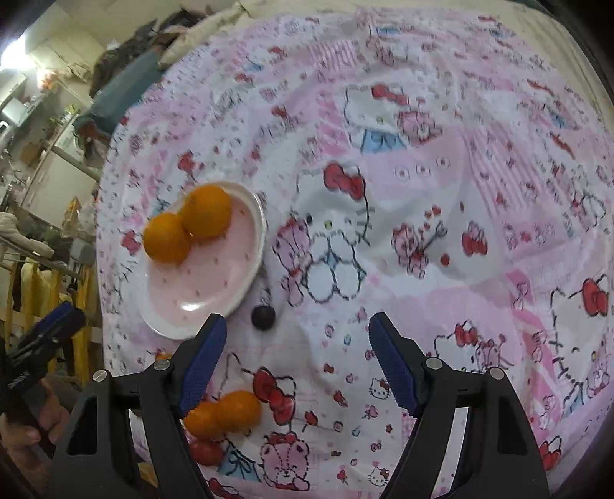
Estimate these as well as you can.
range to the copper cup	not in the image
the dark grape depth value	0.206 m
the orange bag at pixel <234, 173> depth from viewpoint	no orange bag visible
oranges position in the image	<207, 211>
the point at <197, 399> camera range	0.074 m
which farther the point at <141, 132> vs the point at <246, 299>	the point at <141, 132>
